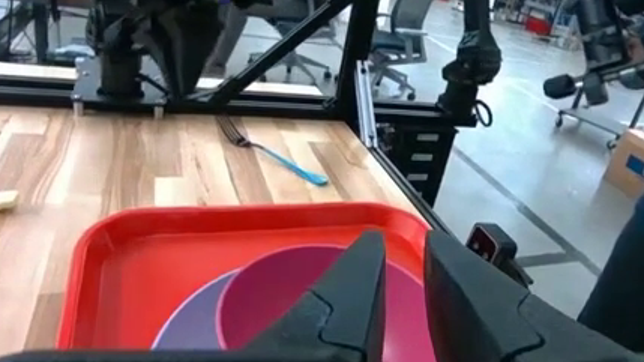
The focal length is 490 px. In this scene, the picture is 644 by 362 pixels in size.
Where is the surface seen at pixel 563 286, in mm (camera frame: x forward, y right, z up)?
(1932, 1000, -435)

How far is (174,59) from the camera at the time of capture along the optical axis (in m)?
0.481

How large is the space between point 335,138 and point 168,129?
0.832ft

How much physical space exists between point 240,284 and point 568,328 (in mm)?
288

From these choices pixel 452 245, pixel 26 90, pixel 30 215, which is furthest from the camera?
pixel 26 90

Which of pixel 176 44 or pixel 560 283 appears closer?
pixel 176 44

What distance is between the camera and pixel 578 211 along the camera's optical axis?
254.3 cm

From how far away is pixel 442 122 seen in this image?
0.920 metres

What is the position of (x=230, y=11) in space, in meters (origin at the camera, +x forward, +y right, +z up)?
(0.487, -0.090, 0.168)

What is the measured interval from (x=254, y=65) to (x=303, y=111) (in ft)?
0.386

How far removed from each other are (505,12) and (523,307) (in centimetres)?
562.1

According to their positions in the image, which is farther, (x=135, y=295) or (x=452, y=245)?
(x=135, y=295)

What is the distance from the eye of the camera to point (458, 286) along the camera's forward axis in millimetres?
77

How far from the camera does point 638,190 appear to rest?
8.954 feet

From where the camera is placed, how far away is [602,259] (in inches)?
85.00

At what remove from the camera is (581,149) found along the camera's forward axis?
3.443 m

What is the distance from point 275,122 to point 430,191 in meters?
0.362

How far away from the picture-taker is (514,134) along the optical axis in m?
3.478

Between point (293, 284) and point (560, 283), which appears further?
point (560, 283)

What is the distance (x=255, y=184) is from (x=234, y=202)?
5.2 cm

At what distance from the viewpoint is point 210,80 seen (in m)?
0.856

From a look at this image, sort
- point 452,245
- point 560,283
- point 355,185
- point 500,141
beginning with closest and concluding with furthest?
1. point 452,245
2. point 355,185
3. point 560,283
4. point 500,141

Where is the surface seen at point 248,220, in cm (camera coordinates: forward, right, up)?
(52.9, -7.7, -4.1)
